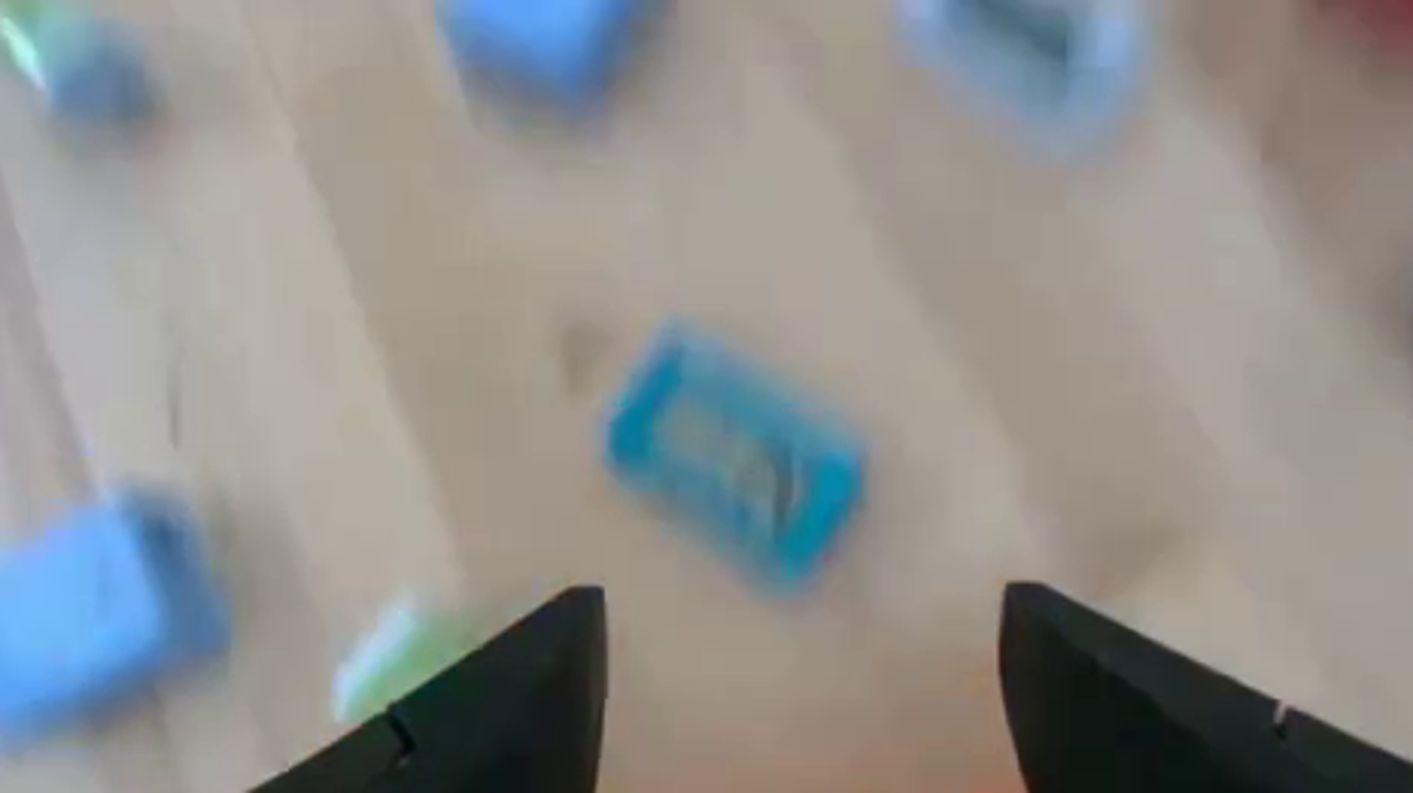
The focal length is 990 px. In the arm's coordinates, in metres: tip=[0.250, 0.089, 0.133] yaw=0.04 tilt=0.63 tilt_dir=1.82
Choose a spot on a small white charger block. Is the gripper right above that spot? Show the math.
Small white charger block: pixel (1019, 13)
Where the gripper would land: (854, 679)
Offset right in the image ≈ 0.052 m
Offset up in the image ≈ 0.180 m
Image right, in the arm's axes = (cos(yaw), sin(yaw)) = (cos(0.04), sin(0.04)) = (0.999, 0.040)
Image up, in the arm's axes = (-sin(yaw), cos(yaw)) = (-0.040, 0.999)
Move = offset right × image right + offset up × image up = 0.052 × (0.999, 0.040) + 0.180 × (-0.040, 0.999) = (0.045, 0.182) m
Goal = tip + move = (0.250, 0.089) + (0.045, 0.182) = (0.295, 0.271) m
Distance to move = √(0.045² + 0.182²) = 0.187 m
Lined up (within 0.02 m)? 0.187 ≥ 0.02, so no
